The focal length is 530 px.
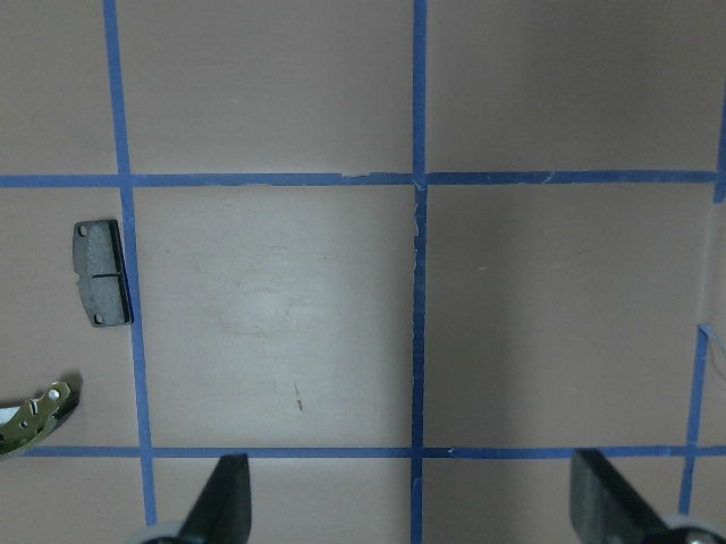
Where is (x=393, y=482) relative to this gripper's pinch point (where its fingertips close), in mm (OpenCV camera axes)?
(12, 130, 312)

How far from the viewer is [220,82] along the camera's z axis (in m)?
0.416

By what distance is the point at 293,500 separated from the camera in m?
0.477

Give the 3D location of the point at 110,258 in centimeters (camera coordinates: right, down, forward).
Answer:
(-20.9, -1.2, 43.1)

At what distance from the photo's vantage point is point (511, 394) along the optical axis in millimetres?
457

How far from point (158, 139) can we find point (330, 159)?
0.459 feet

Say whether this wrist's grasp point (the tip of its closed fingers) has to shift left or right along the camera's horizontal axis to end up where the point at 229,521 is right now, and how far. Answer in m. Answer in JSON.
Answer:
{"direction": "left", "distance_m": 0.044}

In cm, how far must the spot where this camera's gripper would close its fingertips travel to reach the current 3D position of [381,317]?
28.8

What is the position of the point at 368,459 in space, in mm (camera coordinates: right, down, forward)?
(2, 165, 469)

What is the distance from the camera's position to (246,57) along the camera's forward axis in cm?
41.3

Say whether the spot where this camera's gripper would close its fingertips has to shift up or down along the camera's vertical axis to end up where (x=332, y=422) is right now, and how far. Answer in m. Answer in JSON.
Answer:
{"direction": "down", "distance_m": 0.073}

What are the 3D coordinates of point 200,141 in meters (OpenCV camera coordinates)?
(-0.134, -0.107, 0.424)

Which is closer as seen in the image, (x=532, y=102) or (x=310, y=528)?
(x=532, y=102)

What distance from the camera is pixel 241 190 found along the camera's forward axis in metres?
0.430

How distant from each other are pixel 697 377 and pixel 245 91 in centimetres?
44.9

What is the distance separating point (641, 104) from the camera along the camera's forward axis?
41.5 centimetres

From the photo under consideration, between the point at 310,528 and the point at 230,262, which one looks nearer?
the point at 230,262

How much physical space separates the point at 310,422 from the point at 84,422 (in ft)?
0.659

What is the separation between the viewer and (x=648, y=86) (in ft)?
1.353

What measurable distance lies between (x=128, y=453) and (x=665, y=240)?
1.634 ft

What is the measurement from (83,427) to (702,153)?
0.573 m

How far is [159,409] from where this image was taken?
0.464 m

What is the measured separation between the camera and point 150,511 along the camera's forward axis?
48.1cm

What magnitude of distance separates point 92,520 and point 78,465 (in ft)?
0.184
